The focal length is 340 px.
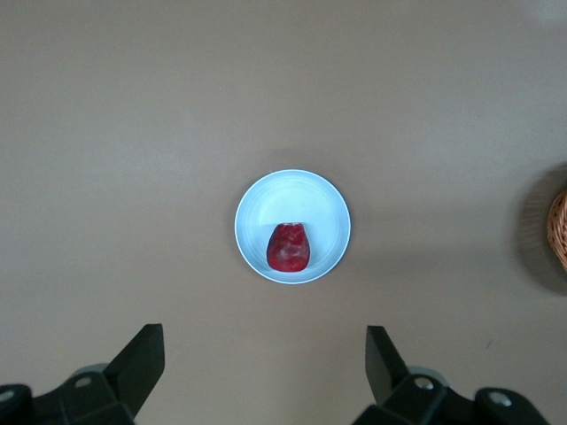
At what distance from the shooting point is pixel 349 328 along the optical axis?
636 mm

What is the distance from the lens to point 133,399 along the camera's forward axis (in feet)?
0.403

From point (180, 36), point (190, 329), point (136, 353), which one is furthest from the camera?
point (190, 329)

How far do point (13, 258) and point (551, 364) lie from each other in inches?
40.13

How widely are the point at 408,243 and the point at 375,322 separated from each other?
16.0cm

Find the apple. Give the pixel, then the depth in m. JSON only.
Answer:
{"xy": [288, 247], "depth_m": 0.546}

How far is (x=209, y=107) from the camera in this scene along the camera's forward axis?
1.952 feet

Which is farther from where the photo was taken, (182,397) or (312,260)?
(182,397)

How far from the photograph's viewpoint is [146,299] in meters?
0.631

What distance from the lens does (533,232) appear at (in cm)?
61.7

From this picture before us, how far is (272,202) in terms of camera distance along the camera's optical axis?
0.607 meters

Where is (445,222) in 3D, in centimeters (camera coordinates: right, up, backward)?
(28.6, -1.1, -61.6)

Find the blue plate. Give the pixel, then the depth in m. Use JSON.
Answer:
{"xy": [292, 197], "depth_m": 0.606}

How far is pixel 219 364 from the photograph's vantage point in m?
0.644

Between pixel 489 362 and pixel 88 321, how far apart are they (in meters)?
0.758

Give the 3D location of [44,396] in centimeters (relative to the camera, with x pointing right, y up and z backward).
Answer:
(-7.5, -5.6, -10.6)

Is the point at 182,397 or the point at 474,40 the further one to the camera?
the point at 182,397

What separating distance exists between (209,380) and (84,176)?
1.442 feet

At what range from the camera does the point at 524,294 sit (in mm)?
629
